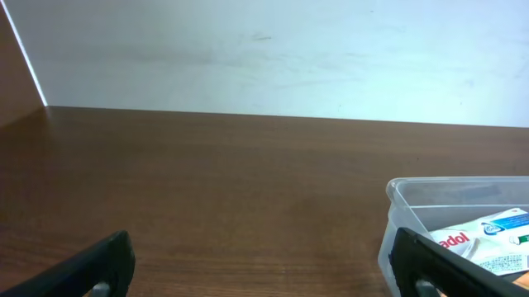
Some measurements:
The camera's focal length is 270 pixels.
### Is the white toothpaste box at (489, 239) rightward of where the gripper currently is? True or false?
true

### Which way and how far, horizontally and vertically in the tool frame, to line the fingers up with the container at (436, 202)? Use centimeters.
The gripper should go 17.5cm right and 9.7cm down.

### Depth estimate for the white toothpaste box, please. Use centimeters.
The depth is 24.9cm.

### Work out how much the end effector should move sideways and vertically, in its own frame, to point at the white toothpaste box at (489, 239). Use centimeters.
It's 21.1cm right and 11.4cm down.

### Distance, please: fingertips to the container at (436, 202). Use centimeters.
The fingertips are 25.1cm from the container.

